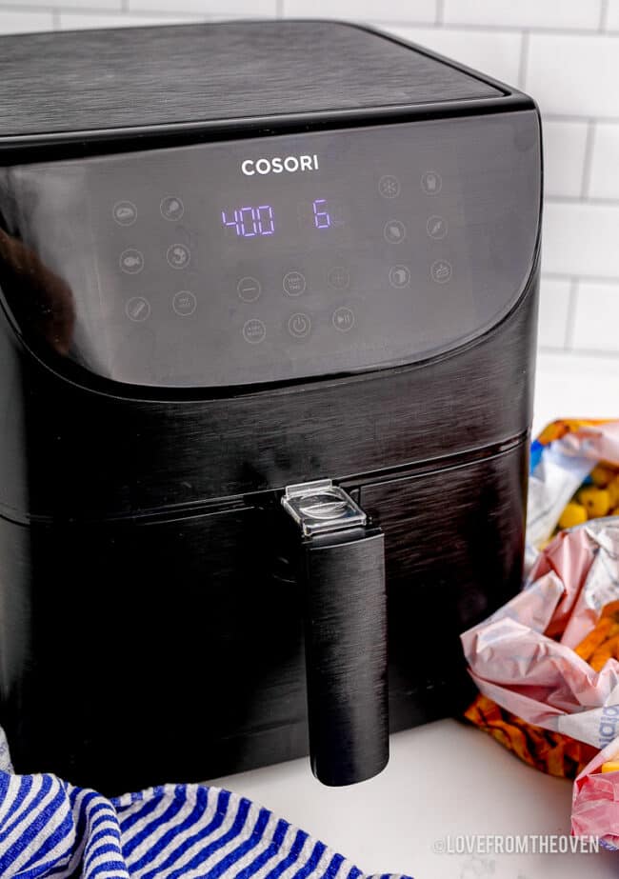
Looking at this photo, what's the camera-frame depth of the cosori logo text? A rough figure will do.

About 82 cm.

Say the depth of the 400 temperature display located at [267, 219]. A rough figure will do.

About 83 cm.

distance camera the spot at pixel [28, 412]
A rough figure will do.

About 81 cm.

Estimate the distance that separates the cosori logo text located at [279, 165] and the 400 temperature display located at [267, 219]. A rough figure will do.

About 3 cm.

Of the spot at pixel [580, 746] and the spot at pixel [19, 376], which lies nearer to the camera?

The spot at pixel [19, 376].

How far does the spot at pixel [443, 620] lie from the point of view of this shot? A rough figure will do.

About 95 cm.

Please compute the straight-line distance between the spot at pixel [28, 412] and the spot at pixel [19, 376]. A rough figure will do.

About 2 cm.

